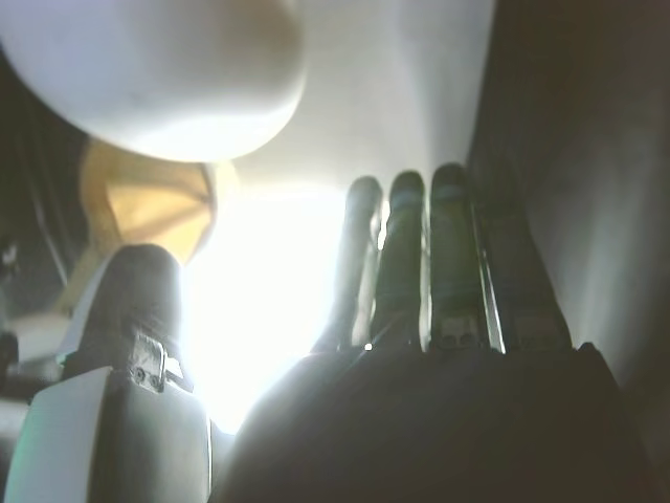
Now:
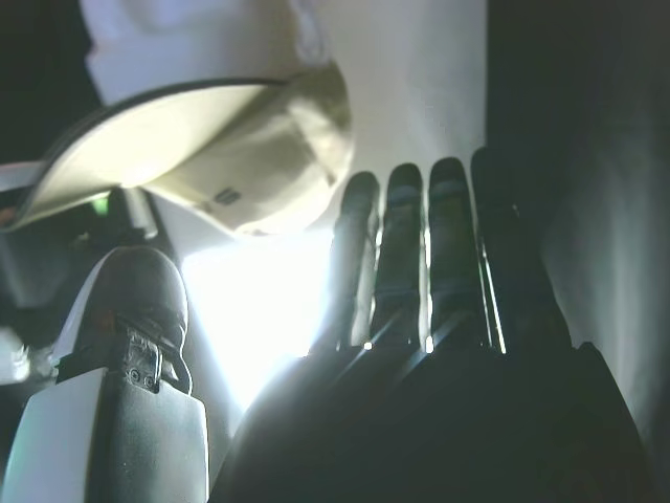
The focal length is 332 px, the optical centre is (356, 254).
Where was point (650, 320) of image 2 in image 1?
[622, 324]
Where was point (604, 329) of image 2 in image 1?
[575, 329]
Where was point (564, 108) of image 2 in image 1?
[578, 87]
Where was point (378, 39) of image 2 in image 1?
out of view
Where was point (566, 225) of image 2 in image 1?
[556, 218]
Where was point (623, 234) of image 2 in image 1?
[613, 234]
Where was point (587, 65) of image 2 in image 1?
[613, 39]
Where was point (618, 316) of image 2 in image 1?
[591, 318]
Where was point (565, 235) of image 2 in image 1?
[553, 228]
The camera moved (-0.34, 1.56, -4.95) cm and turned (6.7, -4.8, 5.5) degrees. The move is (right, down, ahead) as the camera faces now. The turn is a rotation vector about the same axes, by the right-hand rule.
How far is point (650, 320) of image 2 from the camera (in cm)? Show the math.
In image 1: (622, 324)
Lens distortion: too large to triangulate
Depth by eye ≈ 42.5 cm
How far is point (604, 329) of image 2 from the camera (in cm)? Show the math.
In image 1: (575, 329)
Lens distortion: too large to triangulate
Depth by eye ≈ 45.5 cm
